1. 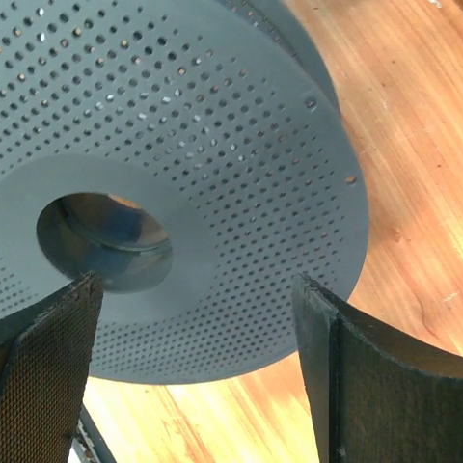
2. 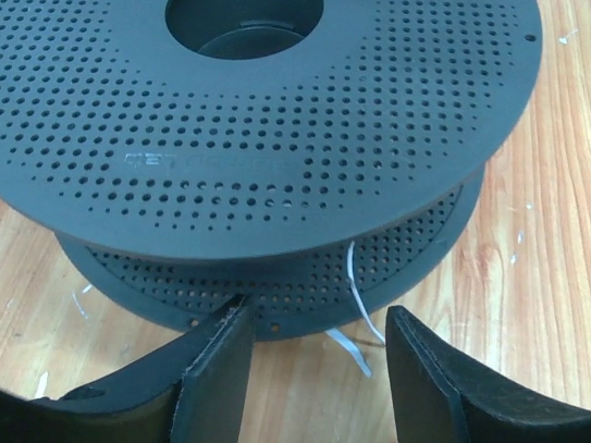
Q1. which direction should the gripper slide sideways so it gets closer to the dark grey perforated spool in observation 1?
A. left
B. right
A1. A

